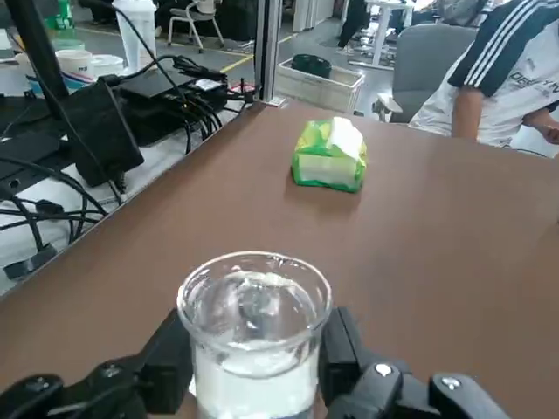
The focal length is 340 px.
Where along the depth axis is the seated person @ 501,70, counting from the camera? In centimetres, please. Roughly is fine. Around 96 centimetres
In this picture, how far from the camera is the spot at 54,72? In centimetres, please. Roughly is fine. Around 55 centimetres
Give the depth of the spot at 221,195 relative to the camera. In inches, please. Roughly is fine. Around 19 inches
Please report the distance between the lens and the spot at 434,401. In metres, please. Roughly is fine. Around 0.09 metres
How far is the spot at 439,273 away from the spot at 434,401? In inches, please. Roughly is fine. Around 13 inches
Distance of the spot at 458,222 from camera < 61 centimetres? Yes
